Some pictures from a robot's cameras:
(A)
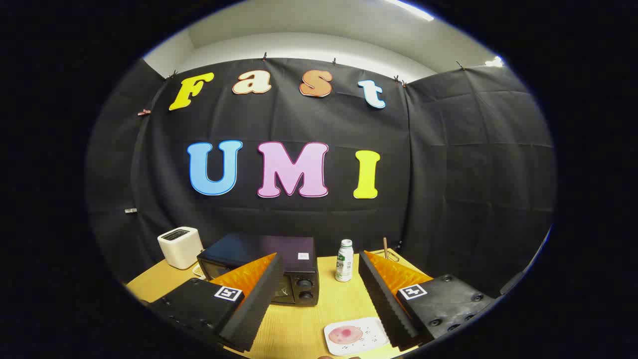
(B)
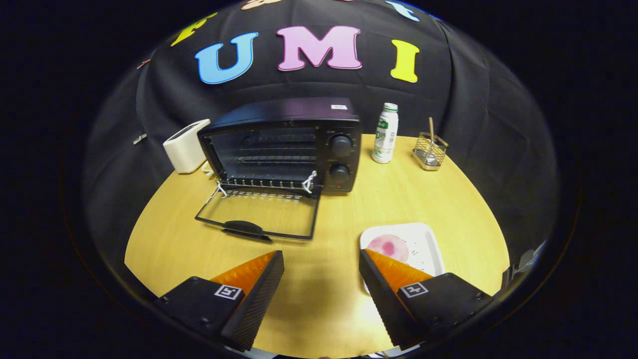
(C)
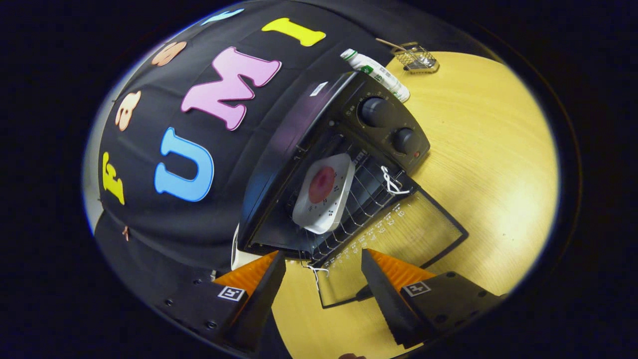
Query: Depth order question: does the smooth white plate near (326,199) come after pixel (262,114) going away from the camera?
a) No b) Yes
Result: a
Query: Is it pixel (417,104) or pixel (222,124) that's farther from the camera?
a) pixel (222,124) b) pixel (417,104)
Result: a
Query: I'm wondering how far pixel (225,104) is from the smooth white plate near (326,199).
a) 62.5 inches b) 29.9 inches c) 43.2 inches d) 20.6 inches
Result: d
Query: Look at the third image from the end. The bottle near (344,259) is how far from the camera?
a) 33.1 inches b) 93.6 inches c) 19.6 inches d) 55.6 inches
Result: c
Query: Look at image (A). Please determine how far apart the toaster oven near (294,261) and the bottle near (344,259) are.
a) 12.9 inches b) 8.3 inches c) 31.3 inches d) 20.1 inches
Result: b
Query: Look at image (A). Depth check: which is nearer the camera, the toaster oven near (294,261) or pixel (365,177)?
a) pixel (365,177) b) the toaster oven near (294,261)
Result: b
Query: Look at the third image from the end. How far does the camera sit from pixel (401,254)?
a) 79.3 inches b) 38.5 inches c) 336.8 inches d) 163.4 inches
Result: b
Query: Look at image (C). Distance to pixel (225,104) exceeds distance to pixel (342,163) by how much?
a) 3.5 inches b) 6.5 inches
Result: b
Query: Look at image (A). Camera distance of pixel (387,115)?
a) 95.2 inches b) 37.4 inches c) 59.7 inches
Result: b
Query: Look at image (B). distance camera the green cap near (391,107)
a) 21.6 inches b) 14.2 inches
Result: b
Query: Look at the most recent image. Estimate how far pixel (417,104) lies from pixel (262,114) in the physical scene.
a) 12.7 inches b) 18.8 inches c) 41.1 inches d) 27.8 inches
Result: b
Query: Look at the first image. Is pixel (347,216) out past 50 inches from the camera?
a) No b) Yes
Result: a
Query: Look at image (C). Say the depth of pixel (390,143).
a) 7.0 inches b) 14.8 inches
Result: a
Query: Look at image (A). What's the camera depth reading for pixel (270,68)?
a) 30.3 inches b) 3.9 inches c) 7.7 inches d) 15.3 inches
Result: a
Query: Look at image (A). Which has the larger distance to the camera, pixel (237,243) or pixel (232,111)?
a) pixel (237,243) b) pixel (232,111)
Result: b
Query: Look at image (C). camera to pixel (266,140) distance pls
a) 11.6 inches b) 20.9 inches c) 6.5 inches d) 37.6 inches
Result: b
